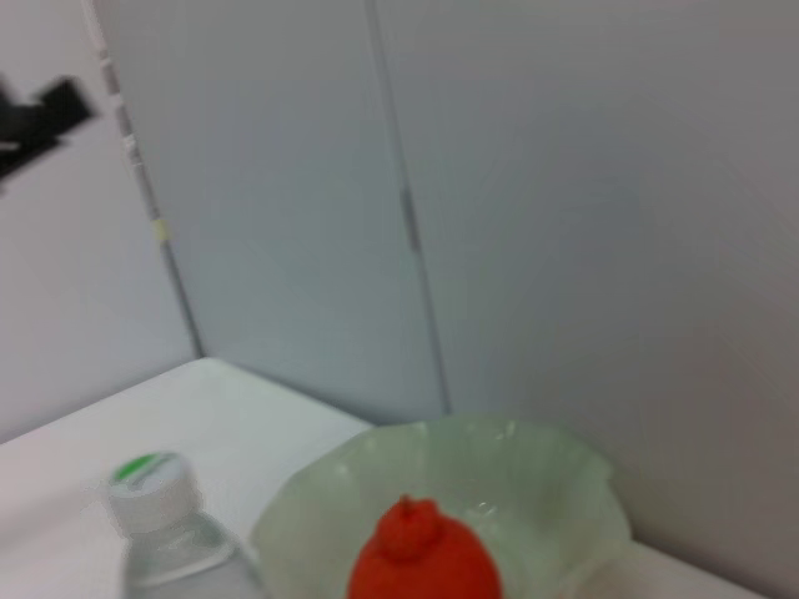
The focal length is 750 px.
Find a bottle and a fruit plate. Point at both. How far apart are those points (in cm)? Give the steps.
Bottle: at (164, 524), depth ≈ 28.9 cm
Fruit plate: at (549, 499), depth ≈ 48.1 cm
Gap across the image ≈ 18.7 cm
Depth gap = 48.1 − 28.9 = 19.2 cm
Total distance = √(gap across the image² + depth gap²) = √(18.7² + 19.2²) = 26.8 cm
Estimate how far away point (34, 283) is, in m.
0.76
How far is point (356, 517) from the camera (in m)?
0.49
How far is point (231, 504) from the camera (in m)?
0.58
